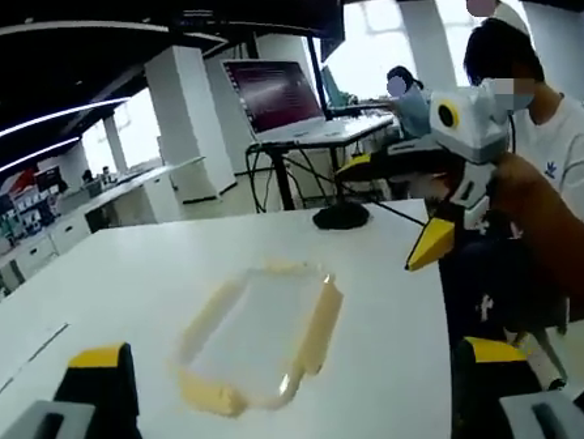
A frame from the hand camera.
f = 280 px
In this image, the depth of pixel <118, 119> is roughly 476.4 cm.
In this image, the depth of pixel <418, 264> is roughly 18.5 cm.
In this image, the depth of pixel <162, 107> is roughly 376.6 cm.
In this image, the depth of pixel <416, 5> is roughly 295.5 cm.
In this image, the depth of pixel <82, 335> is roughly 31.9 cm.
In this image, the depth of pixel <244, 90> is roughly 64.4 cm.
